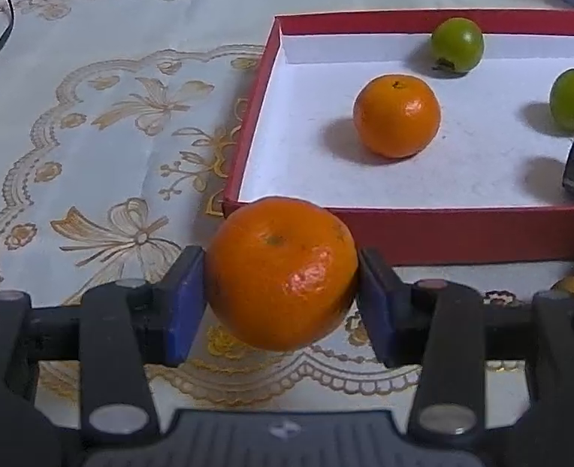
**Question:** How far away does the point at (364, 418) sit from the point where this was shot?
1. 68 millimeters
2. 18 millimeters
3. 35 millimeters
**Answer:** 1. 68 millimeters

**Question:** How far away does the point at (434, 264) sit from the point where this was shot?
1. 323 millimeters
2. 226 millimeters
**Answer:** 2. 226 millimeters

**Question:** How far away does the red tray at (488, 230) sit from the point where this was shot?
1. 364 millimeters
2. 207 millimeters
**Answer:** 2. 207 millimeters

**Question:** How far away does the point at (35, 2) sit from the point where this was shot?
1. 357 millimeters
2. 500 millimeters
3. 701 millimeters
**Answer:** 2. 500 millimeters

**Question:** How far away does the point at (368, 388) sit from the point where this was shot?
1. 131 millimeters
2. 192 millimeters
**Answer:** 2. 192 millimeters

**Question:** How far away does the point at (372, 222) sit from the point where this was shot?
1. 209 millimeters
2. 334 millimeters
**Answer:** 1. 209 millimeters

